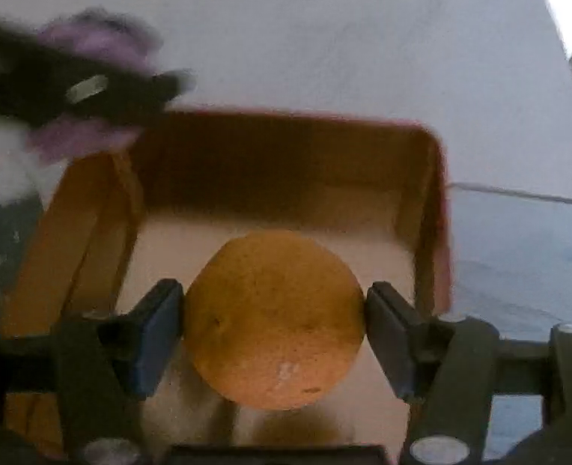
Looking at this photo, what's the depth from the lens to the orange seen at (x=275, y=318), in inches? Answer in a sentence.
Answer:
The orange seen at (x=275, y=318) lies at roughly 4.9 inches from the camera.
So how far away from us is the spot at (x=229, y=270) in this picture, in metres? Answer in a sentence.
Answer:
The camera sees the spot at (x=229, y=270) at a depth of 0.131 metres.
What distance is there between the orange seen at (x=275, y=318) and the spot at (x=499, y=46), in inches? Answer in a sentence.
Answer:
The real-world distance between the orange seen at (x=275, y=318) and the spot at (x=499, y=46) is approximately 13.6 inches.
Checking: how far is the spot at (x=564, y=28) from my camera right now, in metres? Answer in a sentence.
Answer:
The spot at (x=564, y=28) has a depth from the camera of 1.154 metres.
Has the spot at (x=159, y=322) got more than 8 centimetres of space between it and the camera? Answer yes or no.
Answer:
yes
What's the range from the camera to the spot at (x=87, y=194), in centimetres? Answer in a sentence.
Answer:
The z-distance from the camera to the spot at (x=87, y=194) is 27.1 centimetres.
